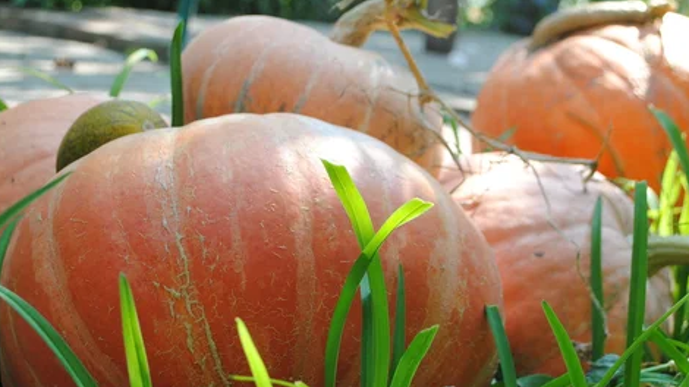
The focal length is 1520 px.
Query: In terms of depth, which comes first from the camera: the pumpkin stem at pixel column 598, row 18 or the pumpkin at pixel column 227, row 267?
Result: pumpkin
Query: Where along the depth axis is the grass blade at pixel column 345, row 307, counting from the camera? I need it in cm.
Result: 84.7
